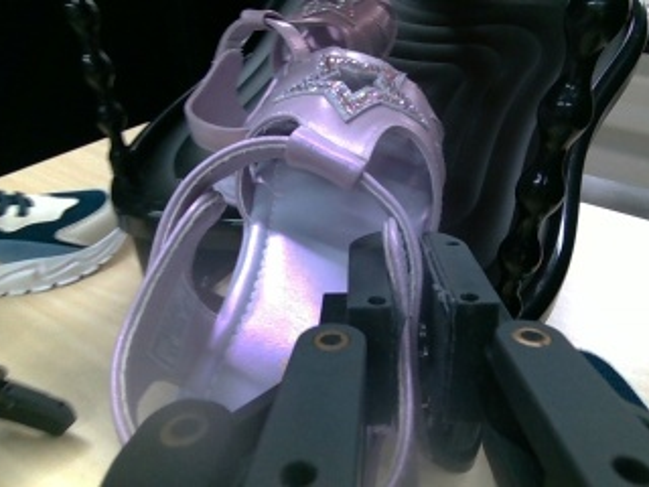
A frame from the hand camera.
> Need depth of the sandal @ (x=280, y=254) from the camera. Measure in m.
Depth: 0.150 m.
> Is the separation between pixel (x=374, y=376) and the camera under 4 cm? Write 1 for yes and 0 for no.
0
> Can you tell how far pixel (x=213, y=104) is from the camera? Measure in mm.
It's 256 mm away.
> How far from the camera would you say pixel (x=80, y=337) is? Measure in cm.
It's roughly 32.9 cm from the lens.
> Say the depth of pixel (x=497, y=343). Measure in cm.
Approximately 7.1 cm.
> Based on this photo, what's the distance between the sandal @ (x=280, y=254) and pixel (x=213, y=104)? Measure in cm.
It's about 14.2 cm.
